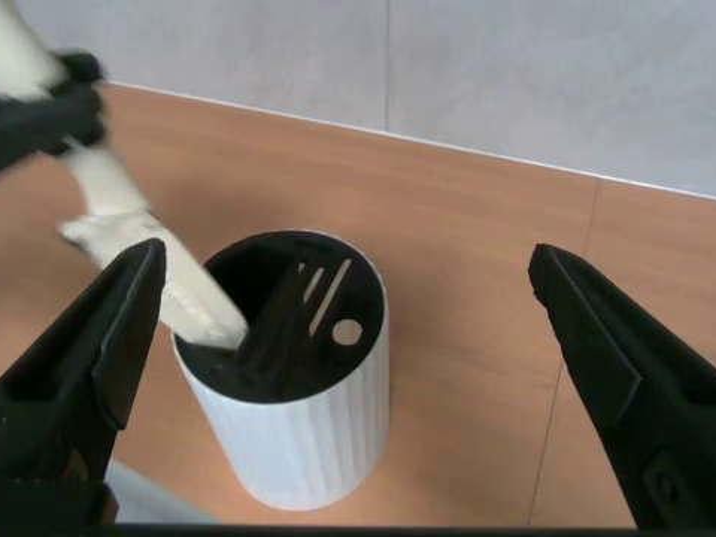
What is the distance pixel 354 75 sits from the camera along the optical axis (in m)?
0.72

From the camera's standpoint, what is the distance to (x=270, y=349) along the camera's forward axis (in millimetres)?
315

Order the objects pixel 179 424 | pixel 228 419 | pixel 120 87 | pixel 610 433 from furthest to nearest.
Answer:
pixel 120 87
pixel 179 424
pixel 228 419
pixel 610 433

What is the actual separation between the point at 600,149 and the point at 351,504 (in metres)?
0.54

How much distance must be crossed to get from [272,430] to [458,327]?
29.3 cm

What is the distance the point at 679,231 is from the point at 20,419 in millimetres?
728

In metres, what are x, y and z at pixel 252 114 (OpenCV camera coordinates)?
(-0.188, -0.275, 0.854)

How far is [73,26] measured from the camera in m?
0.87

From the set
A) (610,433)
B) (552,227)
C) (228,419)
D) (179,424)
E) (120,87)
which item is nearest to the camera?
(610,433)

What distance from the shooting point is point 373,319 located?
329 mm

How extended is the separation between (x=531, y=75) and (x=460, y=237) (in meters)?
0.22

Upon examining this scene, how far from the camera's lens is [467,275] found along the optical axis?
0.60 m

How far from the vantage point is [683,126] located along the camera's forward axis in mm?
609

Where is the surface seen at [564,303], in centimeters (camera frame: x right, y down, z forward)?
(4.7, 0.8, 11.7)

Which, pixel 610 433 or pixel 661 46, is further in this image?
pixel 661 46

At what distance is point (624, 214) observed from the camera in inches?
26.23

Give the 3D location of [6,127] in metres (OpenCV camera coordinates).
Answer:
(-0.147, -0.059, 0.191)

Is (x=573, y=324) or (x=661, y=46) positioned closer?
(x=573, y=324)

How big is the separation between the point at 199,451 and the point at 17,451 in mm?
436

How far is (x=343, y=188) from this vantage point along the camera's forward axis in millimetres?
731

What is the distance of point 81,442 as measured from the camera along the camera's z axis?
80 millimetres

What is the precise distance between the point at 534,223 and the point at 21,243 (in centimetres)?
73.2

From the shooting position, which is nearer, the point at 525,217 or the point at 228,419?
the point at 228,419
